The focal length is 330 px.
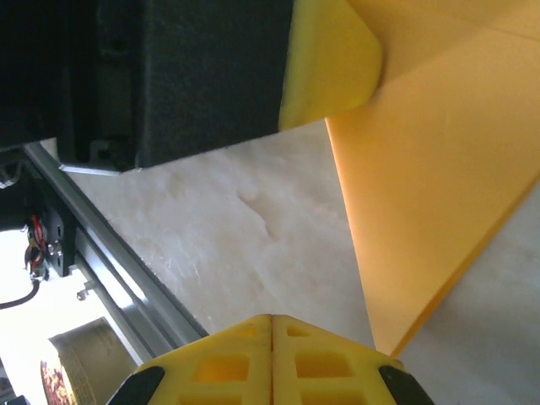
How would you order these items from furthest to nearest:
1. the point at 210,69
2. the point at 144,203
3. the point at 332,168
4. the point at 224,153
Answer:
the point at 144,203, the point at 224,153, the point at 332,168, the point at 210,69

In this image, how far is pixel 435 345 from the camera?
0.102 metres

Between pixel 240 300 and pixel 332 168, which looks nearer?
pixel 332 168

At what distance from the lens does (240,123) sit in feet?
0.248

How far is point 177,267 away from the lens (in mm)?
192

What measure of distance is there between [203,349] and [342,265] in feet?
0.208

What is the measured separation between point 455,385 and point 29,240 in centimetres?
39.7

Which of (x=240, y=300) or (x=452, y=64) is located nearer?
(x=452, y=64)

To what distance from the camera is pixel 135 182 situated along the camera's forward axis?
207mm

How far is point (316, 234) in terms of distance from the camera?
124 millimetres

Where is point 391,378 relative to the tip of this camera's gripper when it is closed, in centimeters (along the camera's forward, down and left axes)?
(-3.4, -0.4, -2.1)

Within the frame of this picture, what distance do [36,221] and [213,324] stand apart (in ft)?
0.842

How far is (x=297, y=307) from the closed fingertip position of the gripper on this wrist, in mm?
45

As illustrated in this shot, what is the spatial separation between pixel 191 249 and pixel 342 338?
4.74 inches

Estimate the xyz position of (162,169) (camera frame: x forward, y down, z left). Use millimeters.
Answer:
(185, -21, 60)

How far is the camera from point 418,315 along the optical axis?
0.103m

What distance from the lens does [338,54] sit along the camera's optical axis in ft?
0.260

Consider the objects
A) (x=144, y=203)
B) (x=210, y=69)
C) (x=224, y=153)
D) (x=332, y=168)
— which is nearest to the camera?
(x=210, y=69)

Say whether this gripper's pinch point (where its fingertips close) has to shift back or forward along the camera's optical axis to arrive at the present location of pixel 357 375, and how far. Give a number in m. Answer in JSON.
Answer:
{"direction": "back", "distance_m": 0.032}

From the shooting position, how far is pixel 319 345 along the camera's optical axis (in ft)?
0.236

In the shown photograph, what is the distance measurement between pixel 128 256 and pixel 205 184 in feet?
0.356

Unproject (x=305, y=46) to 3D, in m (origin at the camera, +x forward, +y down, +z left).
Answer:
(0.072, -0.035, -0.008)

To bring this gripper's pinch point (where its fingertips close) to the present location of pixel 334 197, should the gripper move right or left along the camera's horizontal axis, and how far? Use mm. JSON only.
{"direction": "right", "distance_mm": 22}

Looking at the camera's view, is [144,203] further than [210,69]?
Yes

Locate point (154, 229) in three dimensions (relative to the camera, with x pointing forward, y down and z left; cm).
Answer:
(20.1, 1.4, 7.0)

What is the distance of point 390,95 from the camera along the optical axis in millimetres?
98
